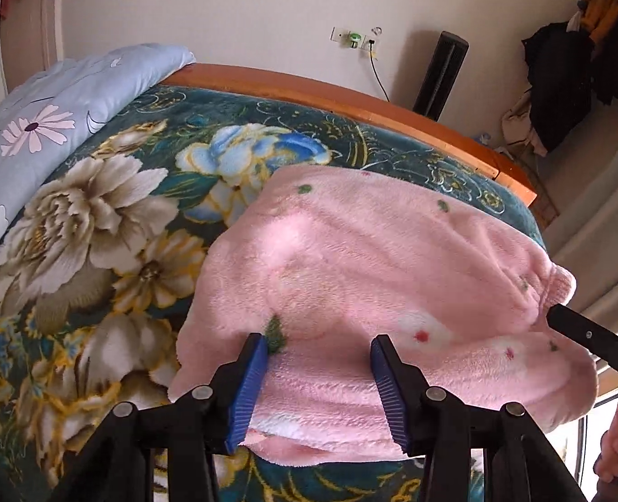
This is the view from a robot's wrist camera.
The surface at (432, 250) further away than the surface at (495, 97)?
no

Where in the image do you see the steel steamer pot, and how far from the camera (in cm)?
not in frame

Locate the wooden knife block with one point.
wooden knife block not visible

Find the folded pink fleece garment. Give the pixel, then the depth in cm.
(369, 283), 13.9 cm

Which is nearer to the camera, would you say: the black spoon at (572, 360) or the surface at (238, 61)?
not in frame

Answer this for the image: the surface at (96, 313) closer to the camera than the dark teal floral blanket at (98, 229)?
yes

